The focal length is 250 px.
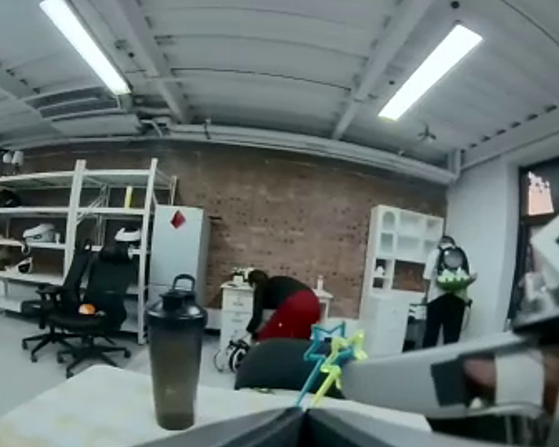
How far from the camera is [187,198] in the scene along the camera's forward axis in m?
3.17

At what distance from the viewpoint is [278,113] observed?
312.6 centimetres

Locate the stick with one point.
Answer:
(331,354)

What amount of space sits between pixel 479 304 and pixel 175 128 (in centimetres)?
417.3

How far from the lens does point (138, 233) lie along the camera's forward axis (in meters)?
2.56

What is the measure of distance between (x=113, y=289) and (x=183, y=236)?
2.815 feet

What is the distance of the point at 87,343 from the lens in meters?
1.83

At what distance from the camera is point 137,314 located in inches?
98.43

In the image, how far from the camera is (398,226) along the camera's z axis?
9.862ft

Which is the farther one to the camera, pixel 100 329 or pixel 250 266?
pixel 250 266

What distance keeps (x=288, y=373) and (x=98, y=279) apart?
7.399 ft

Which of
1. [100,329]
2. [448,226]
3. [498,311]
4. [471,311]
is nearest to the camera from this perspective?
[100,329]

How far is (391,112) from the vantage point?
213.4 centimetres

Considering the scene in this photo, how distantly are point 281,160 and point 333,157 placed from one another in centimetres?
65.5

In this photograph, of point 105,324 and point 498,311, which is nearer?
point 105,324

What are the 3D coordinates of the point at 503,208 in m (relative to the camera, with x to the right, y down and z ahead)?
(2.539, -0.307, 2.310)

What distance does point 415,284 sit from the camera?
3.11m

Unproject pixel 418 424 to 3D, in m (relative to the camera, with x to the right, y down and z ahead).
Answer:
(0.242, 0.340, 0.304)
